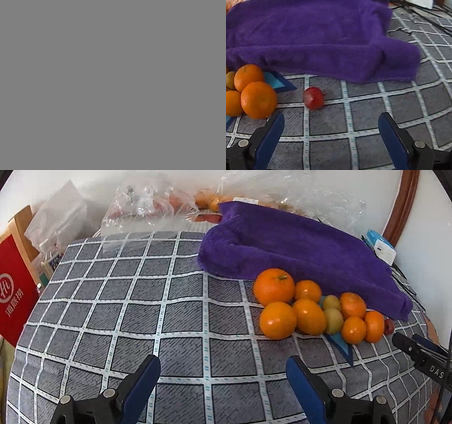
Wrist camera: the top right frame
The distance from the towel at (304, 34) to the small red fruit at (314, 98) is 0.126m.
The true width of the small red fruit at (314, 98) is 0.022m.
